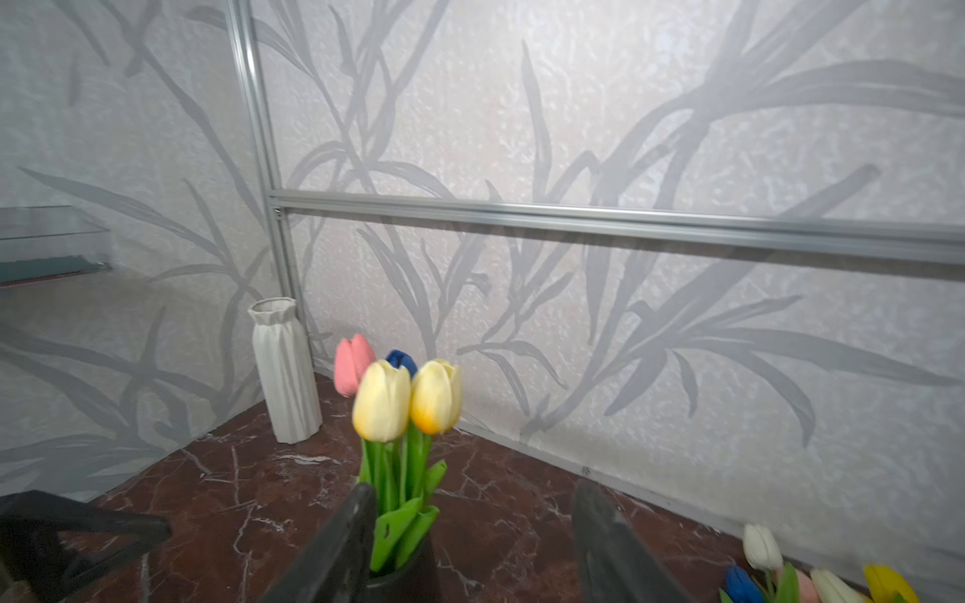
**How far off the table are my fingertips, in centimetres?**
Approx. 36.3cm.

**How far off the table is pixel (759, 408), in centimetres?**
Approx. 16.0cm.

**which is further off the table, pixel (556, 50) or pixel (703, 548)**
Pixel (556, 50).

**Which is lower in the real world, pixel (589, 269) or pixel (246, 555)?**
Pixel (246, 555).

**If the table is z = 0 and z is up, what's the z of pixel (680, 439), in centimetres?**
Approx. 8.4cm.

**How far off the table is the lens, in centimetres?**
Approx. 44.4cm.

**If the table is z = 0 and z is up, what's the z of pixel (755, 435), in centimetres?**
Approx. 12.2cm.

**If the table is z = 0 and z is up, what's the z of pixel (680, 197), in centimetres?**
Approx. 40.6cm.

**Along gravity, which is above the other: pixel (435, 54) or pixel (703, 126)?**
Pixel (435, 54).

